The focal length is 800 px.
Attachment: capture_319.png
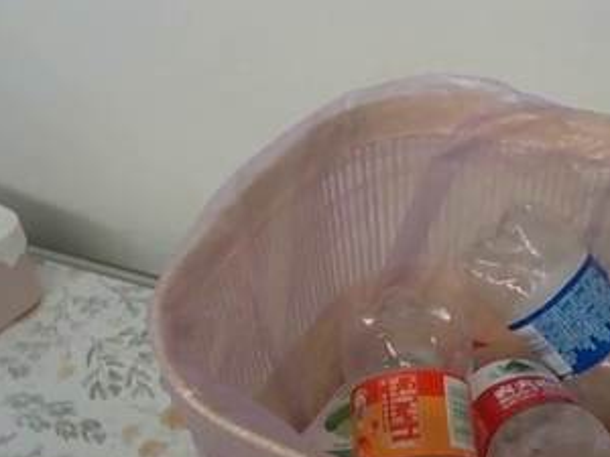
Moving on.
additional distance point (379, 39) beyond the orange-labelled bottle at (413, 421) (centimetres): 25
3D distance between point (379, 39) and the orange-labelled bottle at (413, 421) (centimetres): 33
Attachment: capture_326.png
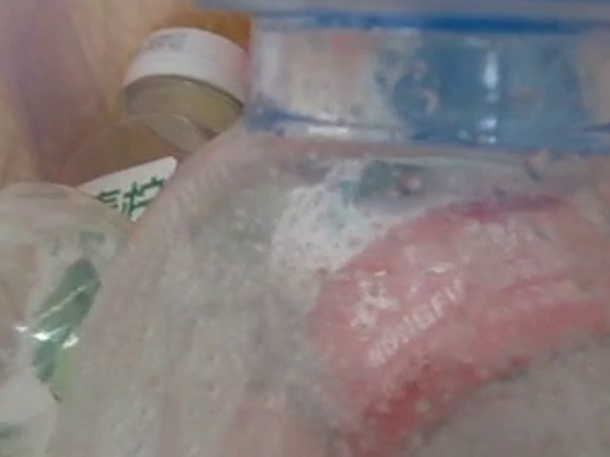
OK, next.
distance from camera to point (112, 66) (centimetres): 23
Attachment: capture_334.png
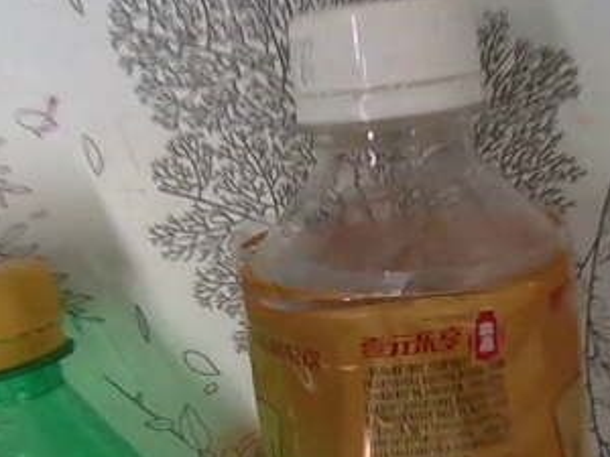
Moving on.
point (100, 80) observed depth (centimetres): 16
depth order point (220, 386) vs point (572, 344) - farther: point (220, 386)
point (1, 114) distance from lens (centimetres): 16
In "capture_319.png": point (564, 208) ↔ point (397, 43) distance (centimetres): 22
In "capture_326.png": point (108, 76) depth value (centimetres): 23
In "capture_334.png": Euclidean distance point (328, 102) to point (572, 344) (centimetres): 5
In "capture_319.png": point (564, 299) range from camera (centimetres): 39
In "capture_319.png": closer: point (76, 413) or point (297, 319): point (297, 319)
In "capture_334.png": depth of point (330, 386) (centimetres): 12
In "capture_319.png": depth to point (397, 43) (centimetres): 59
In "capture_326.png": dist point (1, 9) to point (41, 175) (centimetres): 5
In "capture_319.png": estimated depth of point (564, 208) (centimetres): 42
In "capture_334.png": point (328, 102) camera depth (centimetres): 12
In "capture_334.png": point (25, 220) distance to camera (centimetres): 17
